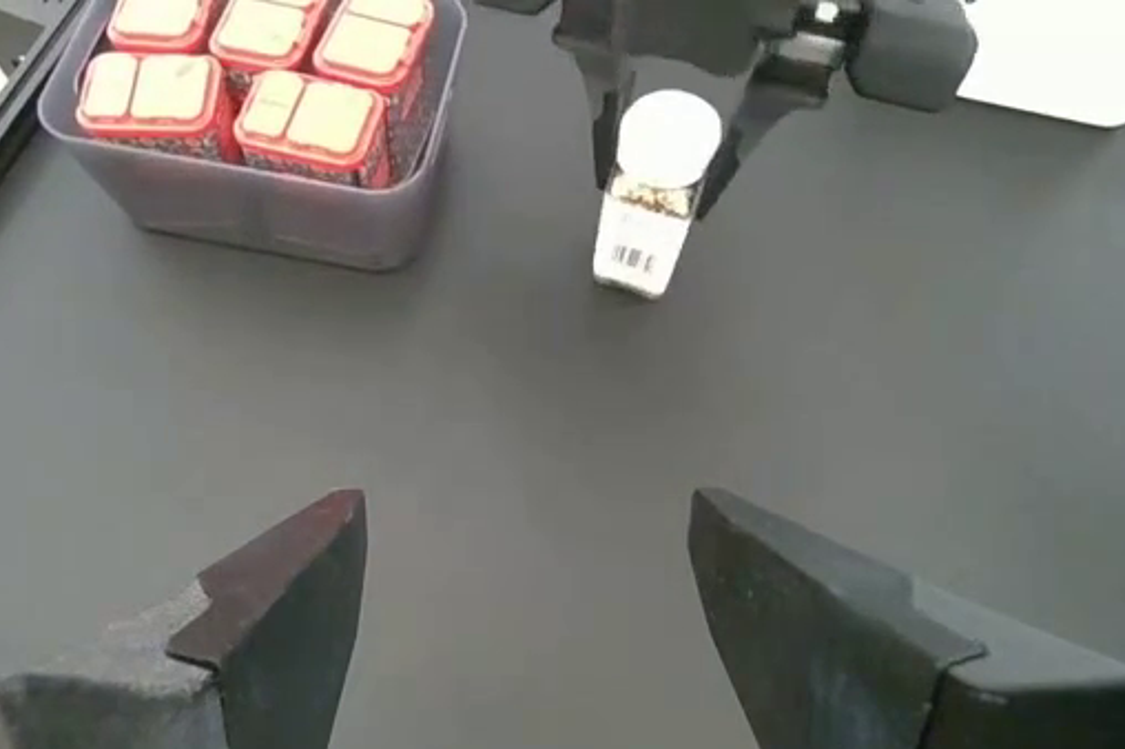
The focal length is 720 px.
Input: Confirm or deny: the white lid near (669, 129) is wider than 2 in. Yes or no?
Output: No.
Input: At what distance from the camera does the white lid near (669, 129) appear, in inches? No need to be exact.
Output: 12
